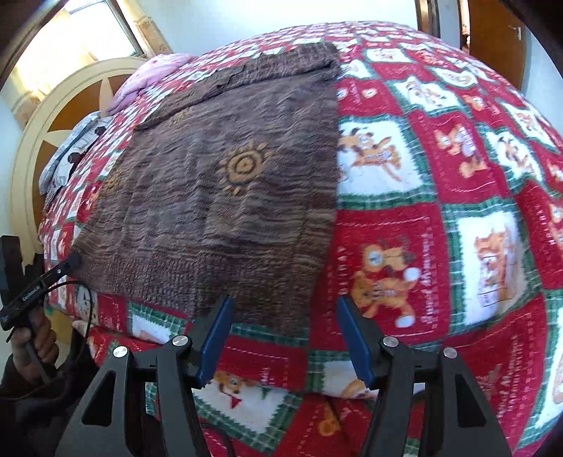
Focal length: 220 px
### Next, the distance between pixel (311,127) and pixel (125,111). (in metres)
1.09m

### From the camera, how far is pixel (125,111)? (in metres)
0.69m

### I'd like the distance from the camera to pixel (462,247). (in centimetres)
10cm

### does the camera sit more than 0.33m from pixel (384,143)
nope

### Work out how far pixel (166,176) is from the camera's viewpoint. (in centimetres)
20cm

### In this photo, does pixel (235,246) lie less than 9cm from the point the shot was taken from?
nope

